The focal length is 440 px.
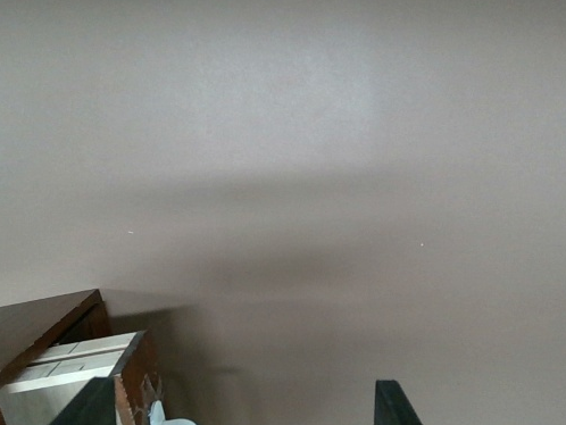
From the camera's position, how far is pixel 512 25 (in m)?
0.464

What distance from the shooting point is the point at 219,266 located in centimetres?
50.8

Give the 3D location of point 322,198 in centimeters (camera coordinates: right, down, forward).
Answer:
(4.3, -1.6, 49.5)

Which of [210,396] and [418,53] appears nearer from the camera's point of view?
[418,53]

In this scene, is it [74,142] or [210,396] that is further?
[210,396]

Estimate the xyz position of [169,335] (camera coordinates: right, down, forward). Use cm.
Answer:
(-13.6, 14.9, 52.4)

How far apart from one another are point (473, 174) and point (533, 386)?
279 millimetres

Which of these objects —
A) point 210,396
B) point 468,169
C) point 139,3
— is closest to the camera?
point 139,3

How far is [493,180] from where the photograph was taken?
0.493m

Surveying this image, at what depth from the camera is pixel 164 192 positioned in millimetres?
492

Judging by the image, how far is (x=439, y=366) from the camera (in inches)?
21.02

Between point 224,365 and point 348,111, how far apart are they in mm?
331

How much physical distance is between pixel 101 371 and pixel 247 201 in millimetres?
231

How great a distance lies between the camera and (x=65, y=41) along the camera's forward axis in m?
0.462

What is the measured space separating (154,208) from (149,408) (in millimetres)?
217

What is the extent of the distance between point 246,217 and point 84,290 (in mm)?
211

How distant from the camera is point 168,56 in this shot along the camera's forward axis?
0.466 meters

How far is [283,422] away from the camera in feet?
1.795

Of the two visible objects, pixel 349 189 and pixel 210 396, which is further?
pixel 210 396

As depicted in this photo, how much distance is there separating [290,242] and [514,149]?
10.48 inches

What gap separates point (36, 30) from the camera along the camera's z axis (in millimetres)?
460

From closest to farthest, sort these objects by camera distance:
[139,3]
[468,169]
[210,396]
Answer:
[139,3]
[468,169]
[210,396]

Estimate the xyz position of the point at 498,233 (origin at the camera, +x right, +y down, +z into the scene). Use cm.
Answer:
(24.5, 2.4, 50.4)
